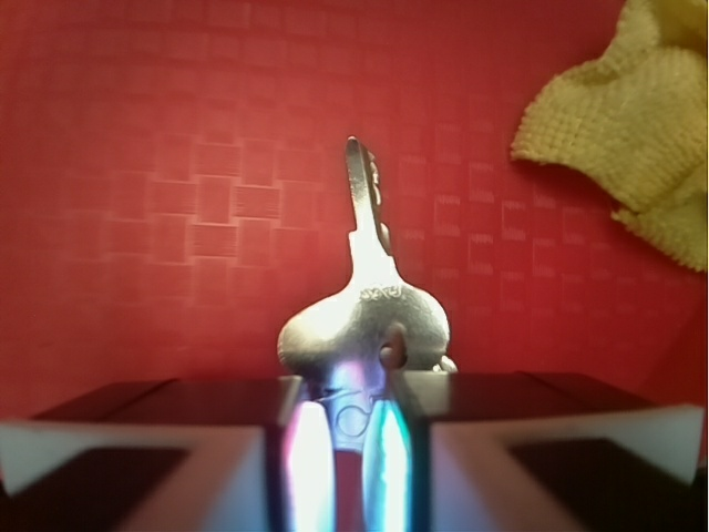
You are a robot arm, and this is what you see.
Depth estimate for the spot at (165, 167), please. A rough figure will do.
8 cm
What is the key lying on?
The key is lying on a red surface with a woven-looking pattern.
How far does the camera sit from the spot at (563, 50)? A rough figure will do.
9 cm
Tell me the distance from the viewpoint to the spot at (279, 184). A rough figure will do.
8 cm
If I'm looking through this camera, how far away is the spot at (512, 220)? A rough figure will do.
9 cm
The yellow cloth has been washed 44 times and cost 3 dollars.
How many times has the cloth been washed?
The cloth has been washed 44 times.
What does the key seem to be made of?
The key seems to be made of metal.
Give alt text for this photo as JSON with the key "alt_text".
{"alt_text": "A shiny metal key on a red textured surface between gripper fingers, with a yellow cloth nearby."}
